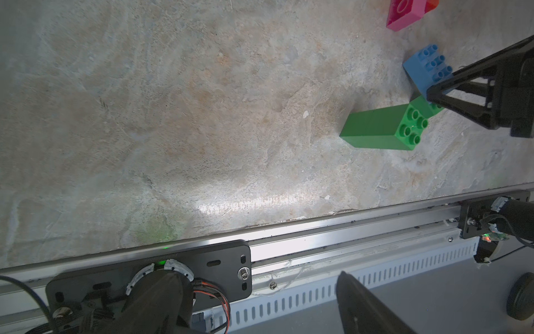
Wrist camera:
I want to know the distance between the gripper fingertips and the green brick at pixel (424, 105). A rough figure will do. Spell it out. thirteen inches
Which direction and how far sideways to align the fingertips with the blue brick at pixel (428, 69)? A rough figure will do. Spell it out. right by nine inches
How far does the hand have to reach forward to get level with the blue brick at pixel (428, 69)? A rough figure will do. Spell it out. eight inches
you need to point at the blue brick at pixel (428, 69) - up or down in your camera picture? up
